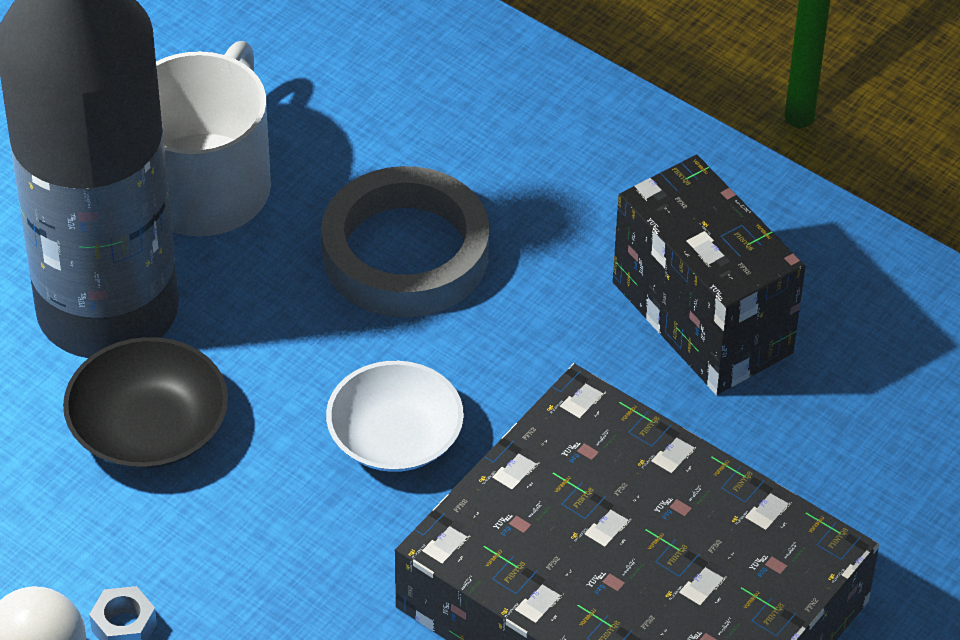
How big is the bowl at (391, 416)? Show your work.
True size ~ 8.0 cm
Endpoints: (326, 416), (462, 416)
Size in pixels = 462 - 326 = 136 px
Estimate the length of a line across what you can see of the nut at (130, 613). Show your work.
True size ~ 3.7 cm
Endpoints: (90, 613), (155, 613)
Size in pixels = 155 - 90 = 65 px
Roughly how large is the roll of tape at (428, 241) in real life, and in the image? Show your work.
True size ~ 10.2 cm
Endpoints: (322, 241), (488, 241)
Size in pixels = 488 - 322 = 166 px
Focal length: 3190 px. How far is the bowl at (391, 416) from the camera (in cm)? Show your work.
Distance from the camera = focal length * true size / size in pixels = 3190 * 8.0 / 136 = 187.6 cm
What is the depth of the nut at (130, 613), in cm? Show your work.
Distance from the camera = focal length * true size / size in pixels = 3190 * 3.7 / 65 = 181.6 cm
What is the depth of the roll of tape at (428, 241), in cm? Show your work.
Distance from the camera = focal length * true size / size in pixels = 3190 * 10.2 / 166 = 196.0 cm
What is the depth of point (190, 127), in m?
2.041
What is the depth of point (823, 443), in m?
1.899
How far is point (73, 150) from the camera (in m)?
1.789
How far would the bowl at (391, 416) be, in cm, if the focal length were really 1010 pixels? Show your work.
Distance from the camera = focal length * true size / size in pixels = 1010 * 8.0 / 136 = 59.4 cm
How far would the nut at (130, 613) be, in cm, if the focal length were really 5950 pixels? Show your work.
Distance from the camera = focal length * true size / size in pixels = 5950 * 3.7 / 65 = 338.7 cm
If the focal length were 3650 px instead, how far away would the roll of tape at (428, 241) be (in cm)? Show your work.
Distance from the camera = focal length * true size / size in pixels = 3650 * 10.2 / 166 = 224.3 cm
